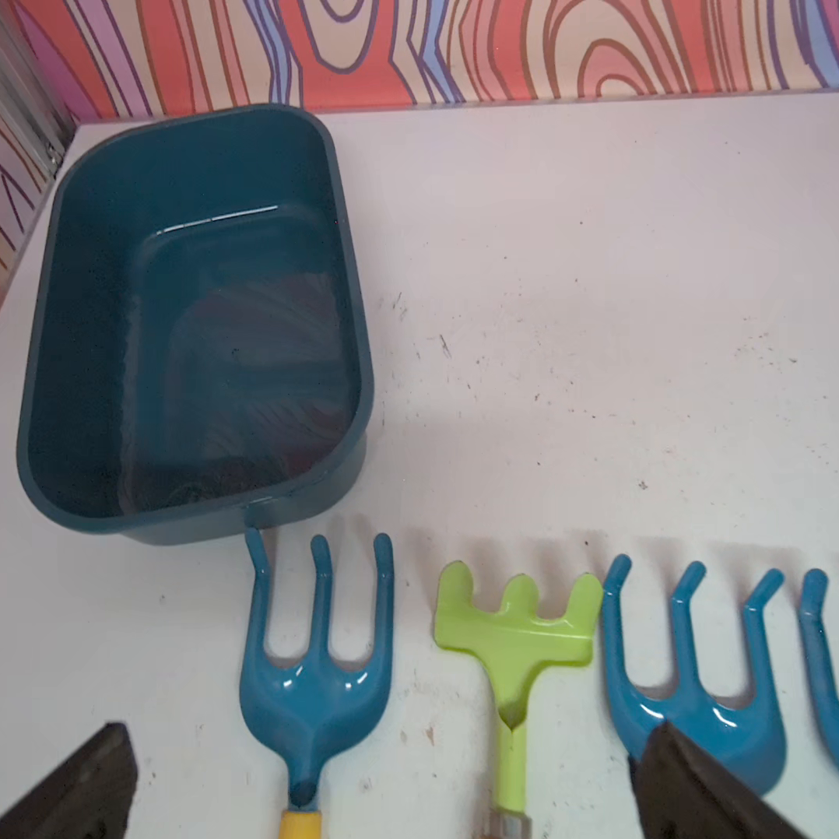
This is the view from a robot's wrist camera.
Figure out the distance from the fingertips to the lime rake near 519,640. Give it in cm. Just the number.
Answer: 16.4
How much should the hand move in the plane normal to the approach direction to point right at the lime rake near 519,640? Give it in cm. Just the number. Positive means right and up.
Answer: (6.4, -9.2)
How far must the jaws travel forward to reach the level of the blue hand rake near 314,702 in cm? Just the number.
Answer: 10.6
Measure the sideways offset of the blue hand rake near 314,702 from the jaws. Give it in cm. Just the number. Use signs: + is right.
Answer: -3.1
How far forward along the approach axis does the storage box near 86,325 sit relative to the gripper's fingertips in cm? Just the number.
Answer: 24.3
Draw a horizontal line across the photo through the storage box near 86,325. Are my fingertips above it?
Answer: no
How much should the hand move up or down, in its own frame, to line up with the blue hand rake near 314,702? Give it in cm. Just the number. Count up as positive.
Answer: -11.4
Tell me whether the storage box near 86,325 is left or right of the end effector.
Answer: left
